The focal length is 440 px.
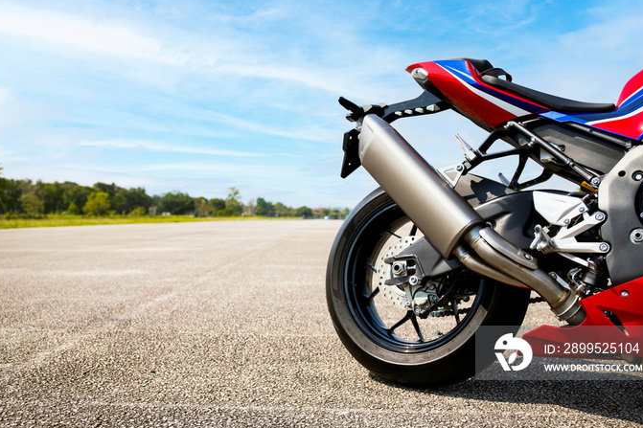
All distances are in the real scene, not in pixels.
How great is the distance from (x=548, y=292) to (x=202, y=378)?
1.64 m

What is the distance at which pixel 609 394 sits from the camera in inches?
80.0

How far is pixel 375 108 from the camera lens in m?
2.39

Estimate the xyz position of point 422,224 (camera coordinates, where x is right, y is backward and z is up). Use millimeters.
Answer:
(452, -1985, -47)

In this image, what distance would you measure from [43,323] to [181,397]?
1.99 m

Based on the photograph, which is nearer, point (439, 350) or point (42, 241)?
point (439, 350)

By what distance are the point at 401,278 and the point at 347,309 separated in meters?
0.35

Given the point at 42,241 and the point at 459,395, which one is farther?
the point at 42,241

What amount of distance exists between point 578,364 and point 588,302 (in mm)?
1089

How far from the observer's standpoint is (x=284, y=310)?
3.84 m

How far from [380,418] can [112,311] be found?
9.15 feet

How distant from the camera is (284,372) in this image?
7.52 ft

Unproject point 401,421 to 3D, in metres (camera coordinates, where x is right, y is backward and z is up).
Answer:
(0.32, -1.74, -0.82)

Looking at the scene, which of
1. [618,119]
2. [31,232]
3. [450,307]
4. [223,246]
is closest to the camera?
[618,119]

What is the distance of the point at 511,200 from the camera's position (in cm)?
196

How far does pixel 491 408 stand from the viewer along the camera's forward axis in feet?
6.17

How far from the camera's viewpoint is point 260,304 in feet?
13.5

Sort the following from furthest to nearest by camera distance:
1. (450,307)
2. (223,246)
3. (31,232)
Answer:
(31,232)
(223,246)
(450,307)

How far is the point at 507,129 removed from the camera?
203cm

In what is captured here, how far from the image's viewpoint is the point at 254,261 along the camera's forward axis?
762cm

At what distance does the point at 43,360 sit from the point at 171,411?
3.63 ft

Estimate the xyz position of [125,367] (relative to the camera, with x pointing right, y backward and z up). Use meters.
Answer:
(-1.04, -2.36, -0.81)

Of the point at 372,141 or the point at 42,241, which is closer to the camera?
the point at 372,141
